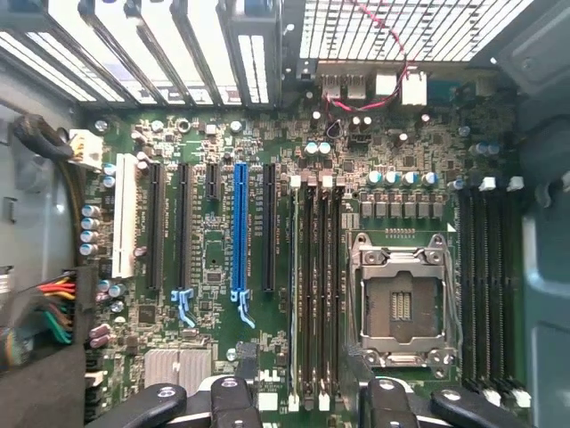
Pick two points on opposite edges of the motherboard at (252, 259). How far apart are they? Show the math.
True size ≈ 30.8 cm
Edge pixels: (98, 266), (519, 249)
Size in pixels = sqrt((519 - 98)^2 + (266 - 249)^2) = 421 px
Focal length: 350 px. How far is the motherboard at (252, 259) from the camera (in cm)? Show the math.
Distance = focal length * true size / size in pixels = 350 * 30.8 / 421 = 25.6 cm
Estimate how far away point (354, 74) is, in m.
0.24
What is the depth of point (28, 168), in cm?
21.0
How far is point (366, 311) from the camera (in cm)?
25.0
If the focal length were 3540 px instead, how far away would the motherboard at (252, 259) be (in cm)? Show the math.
Distance = focal length * true size / size in pixels = 3540 * 30.8 / 421 = 259.0 cm
